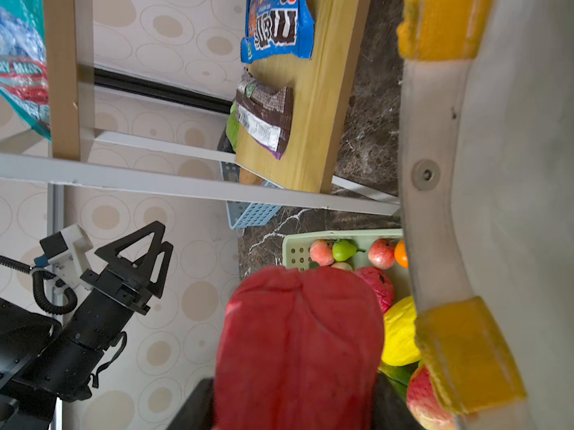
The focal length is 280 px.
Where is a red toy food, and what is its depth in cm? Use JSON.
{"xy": [297, 362], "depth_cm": 7.8}
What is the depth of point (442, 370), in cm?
11.6
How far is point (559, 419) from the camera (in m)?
0.111
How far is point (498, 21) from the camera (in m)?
0.125
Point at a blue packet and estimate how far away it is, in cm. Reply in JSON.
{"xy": [278, 15], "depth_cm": 24.8}
